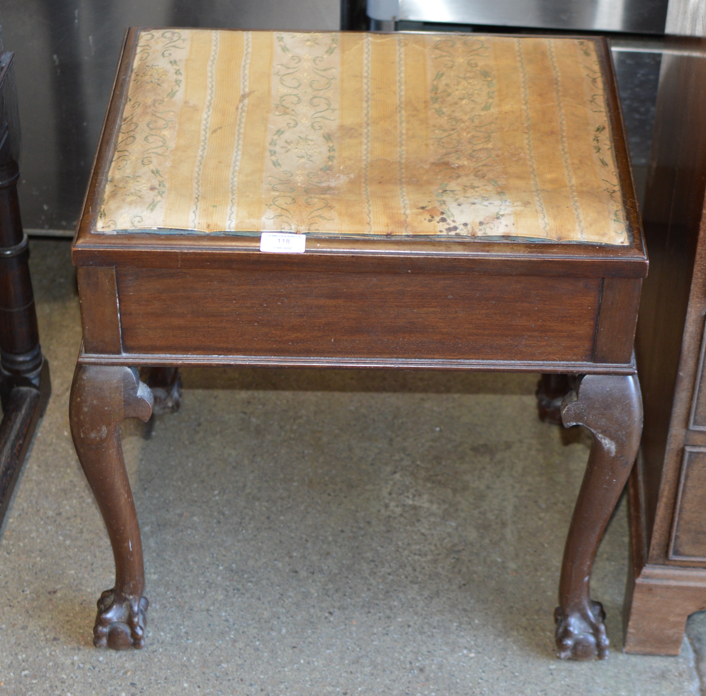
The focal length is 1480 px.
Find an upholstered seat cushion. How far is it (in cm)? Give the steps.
Location: (366, 139)
Opposite edges: (121, 131), (608, 143)
Size in the image = √((608 - 121)² + (143 - 131)²) = 487 px
Actual size ≈ 45.9 cm
Distance = focal length × actual size / size in the image = 1480 × 45.9 / 487 = 139.5 cm
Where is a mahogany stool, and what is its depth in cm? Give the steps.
Location: (367, 245)
Opposite edges: (75, 241), (642, 245)
Size in the image = √((642 - 75)² + (245 - 241)²) = 567 px
Actual size ≈ 52.1 cm
Distance = focal length × actual size / size in the image = 1480 × 52.1 / 567 = 136.0 cm
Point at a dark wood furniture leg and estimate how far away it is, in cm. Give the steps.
Location: (113, 490)
Opposite edges: (101, 365), (126, 647)
Size in the image = √((126 - 101)² + (647 - 365)²) = 283 px
Actual size ≈ 27.4 cm
Distance = focal length × actual size / size in the image = 1480 × 27.4 / 283 = 143.3 cm
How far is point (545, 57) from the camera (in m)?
1.475
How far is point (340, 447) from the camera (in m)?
1.852
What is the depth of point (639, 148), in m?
1.994
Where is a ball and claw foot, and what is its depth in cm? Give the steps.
Location: (582, 634)
Opposite edges: (570, 659), (594, 602)
Size in the image = √((594 - 570)² + (659 - 602)²) = 62 px
Actual size ≈ 6.5 cm
Distance = focal length × actual size / size in the image = 1480 × 6.5 / 62 = 155.2 cm
